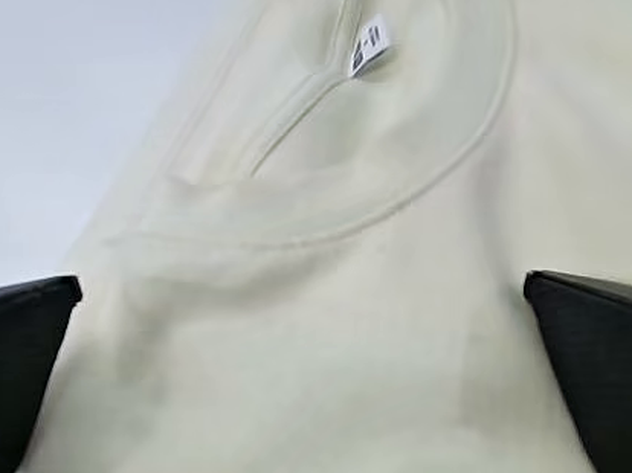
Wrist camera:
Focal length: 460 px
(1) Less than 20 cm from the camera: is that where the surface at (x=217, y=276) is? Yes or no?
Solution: yes
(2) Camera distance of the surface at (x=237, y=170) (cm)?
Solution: I'd estimate 15.7 cm.
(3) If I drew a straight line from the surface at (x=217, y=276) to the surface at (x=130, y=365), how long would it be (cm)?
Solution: 2.8 cm or so.
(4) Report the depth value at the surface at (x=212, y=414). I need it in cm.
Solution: It's roughly 8.7 cm from the lens.
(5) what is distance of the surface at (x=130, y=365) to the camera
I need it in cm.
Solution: The depth is 10.7 cm.
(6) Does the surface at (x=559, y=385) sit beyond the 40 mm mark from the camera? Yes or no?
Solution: yes
